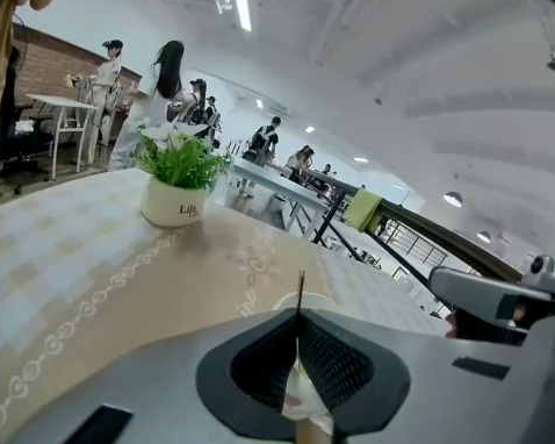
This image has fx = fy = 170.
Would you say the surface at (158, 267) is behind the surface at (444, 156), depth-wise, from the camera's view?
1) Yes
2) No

2

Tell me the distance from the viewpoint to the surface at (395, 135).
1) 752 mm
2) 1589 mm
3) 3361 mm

3

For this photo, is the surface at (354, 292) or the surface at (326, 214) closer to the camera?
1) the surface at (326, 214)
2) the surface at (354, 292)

2

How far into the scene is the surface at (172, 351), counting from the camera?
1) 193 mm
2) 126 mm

2

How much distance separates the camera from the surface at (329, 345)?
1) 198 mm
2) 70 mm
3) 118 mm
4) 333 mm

2

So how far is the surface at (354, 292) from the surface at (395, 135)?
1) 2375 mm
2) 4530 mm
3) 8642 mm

2

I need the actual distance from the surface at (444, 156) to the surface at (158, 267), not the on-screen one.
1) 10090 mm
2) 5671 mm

2

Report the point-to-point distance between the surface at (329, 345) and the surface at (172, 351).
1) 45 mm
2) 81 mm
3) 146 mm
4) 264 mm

3

